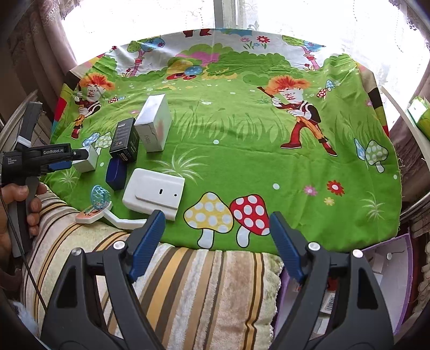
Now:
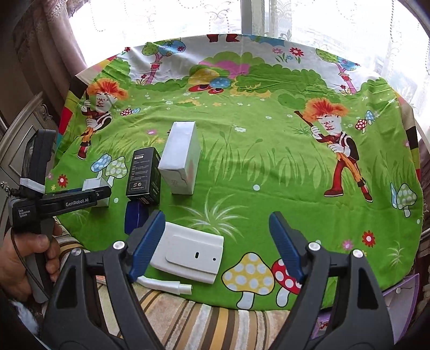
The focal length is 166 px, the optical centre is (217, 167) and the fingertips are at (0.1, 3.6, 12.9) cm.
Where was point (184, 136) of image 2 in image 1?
[155, 103]
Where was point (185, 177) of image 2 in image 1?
[154, 131]
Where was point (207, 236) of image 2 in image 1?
[171, 177]
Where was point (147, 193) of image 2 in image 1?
[126, 148]
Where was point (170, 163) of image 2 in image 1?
[142, 120]
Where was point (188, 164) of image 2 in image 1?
[157, 122]
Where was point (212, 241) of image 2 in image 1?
[174, 180]
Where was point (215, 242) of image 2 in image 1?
[177, 181]
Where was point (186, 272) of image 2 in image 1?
[151, 206]
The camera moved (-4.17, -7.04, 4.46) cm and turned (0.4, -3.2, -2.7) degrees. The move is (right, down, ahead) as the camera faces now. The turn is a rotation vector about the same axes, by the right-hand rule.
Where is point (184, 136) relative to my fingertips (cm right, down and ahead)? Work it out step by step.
Same point in image 1: (155, 103)
Lens distortion: too large to triangulate
Estimated depth ≈ 21.7 cm
Right of the camera ≈ -4.5 cm
Down from the camera ≈ -4.1 cm
Offset = (right, down, depth) − fingertips = (-4.5, -4.1, 21.7) − (0.1, 3.6, 12.9) = (-4.6, -7.7, 8.8) cm
Would closing now pinch that exact spot? no
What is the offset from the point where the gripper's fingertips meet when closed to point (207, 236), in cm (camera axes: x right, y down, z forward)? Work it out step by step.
Same point in image 1: (171, 177)
Lens distortion: too large to triangulate
Estimated depth ≈ 18.7 cm
Right of the camera ≈ -1.2 cm
Down from the camera ≈ 8.3 cm
Offset = (right, down, depth) − fingertips = (-1.2, 8.3, 18.7) − (0.1, 3.6, 12.9) = (-1.3, 4.7, 5.8) cm
Would closing now pinch that exact spot? no
